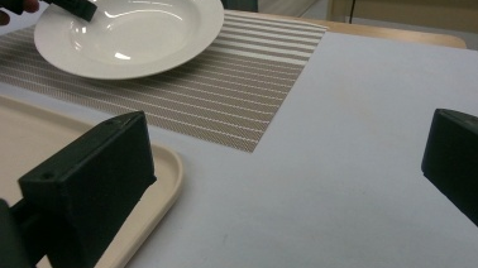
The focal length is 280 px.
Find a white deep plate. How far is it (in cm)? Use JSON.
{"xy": [154, 24], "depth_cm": 36.6}
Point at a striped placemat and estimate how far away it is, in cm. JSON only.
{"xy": [213, 100], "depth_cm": 27.3}
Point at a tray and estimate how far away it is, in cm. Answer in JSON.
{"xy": [38, 130], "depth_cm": 23.6}
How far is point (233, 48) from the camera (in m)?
0.364
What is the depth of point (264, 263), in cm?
15.2
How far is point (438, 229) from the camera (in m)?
0.163
